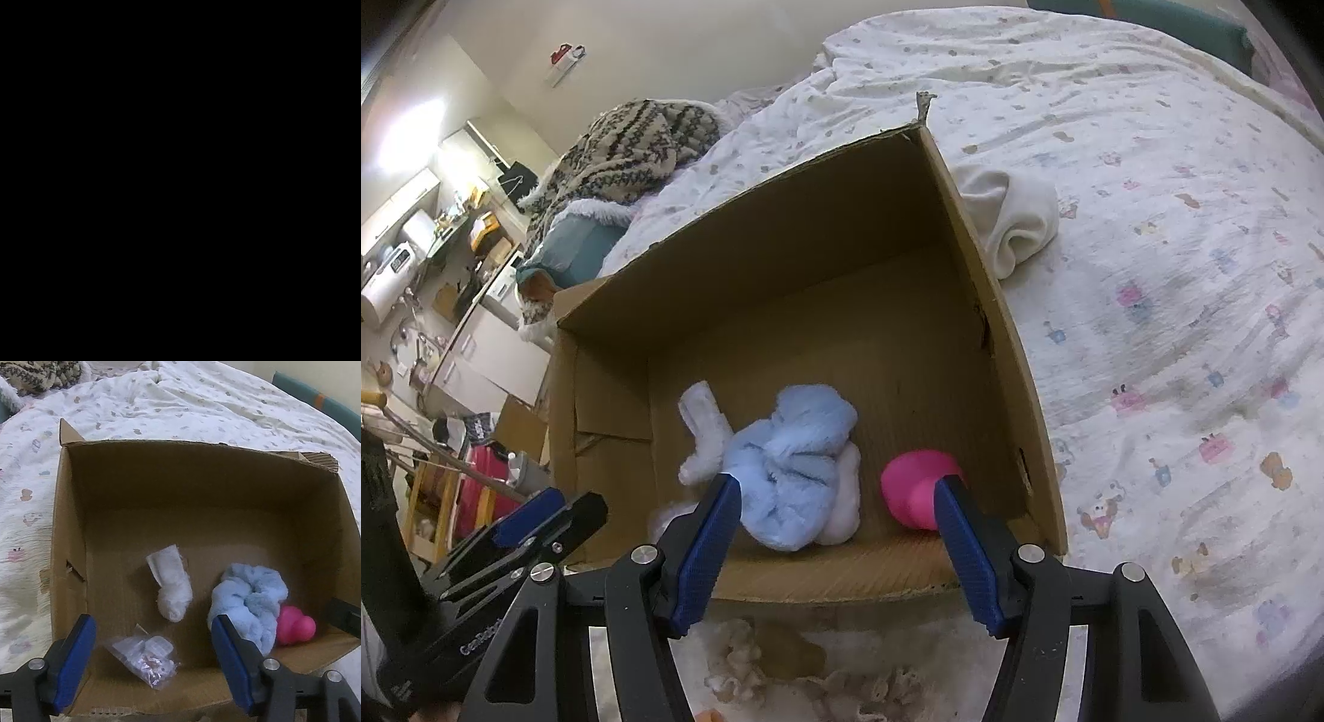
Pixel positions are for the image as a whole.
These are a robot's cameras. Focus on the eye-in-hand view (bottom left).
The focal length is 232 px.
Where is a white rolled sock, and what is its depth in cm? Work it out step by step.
Pixel: (171, 583)
Endpoints: (163, 549), (180, 620)
Span in pixels = sqrt((180 - 163)**2 + (620 - 549)**2) = 73 px
Actual span ~ 6.7 cm
Depth = focal length * actual span / span in pixels = 232 * 6.7 / 73 = 21.3 cm
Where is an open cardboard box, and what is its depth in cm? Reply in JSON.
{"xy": [194, 481], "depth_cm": 21.2}
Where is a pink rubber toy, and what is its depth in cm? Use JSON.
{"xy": [295, 626], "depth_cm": 20.7}
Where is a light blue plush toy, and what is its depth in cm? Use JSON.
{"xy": [247, 598], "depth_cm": 19.6}
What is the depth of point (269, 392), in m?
0.836
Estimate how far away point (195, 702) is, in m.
0.121
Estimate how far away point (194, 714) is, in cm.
17.5
